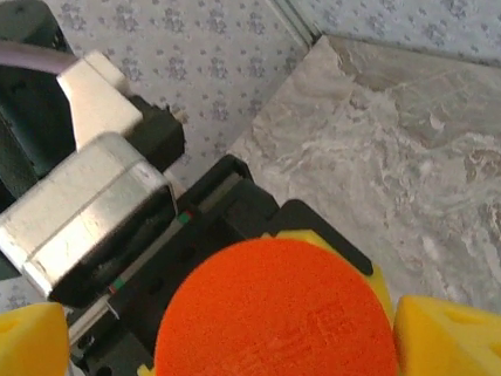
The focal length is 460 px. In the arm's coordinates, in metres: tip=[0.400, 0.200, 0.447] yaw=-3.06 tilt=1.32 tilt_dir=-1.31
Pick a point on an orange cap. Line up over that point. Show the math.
Orange cap: pixel (276, 336)
Where the gripper would land: (230, 321)
Error right in the image ≈ 0.008 m
Error up in the image ≈ -0.004 m
Image right, in the arm's axes = (cos(yaw), sin(yaw)) = (cos(-3.06), sin(-3.06)) = (-0.997, -0.082)
Image up, in the arm's axes = (-sin(yaw), cos(yaw)) = (0.082, -0.997)
Move = error right × image right + error up × image up = 0.008 × (-0.997, -0.082) + (-0.004) × (0.082, -0.997) = (-0.008, 0.003) m
New position = tip + move = (0.400, 0.200) + (-0.008, 0.003) = (0.392, 0.203) m
Length of the move = √((-0.008)² + 0.003²) = 0.009 m
Lined up already (within 0.02 m)? 0.009 < 0.02, so yes
